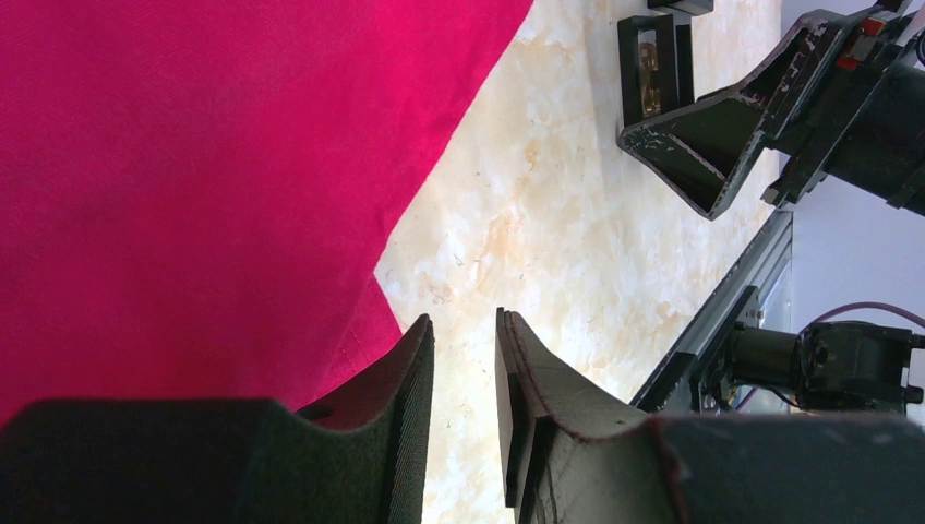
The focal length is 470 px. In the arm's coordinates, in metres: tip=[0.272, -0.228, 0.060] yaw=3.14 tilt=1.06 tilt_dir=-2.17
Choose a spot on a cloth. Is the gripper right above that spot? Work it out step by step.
Cloth: at (226, 128)
Where the gripper would land: (387, 307)
Error right in the image ≈ -0.060 m
Error up in the image ≈ 0.056 m
Image right, in the arm's axes = (cos(yaw), sin(yaw)) = (cos(3.14), sin(3.14)) = (-1.000, 0.002)
Image up, in the arm's axes = (-sin(yaw), cos(yaw)) = (-0.002, -1.000)
Move = error right × image right + error up × image up = -0.060 × (-1.000, 0.002) + 0.056 × (-0.002, -1.000) = (0.060, -0.056) m
New position = tip + move = (0.272, -0.228) + (0.060, -0.056) = (0.332, -0.284) m
Distance to move = √(0.060² + (-0.056)²) = 0.082 m
Lined up (within 0.02 m)? 0.082 ≥ 0.02, so no
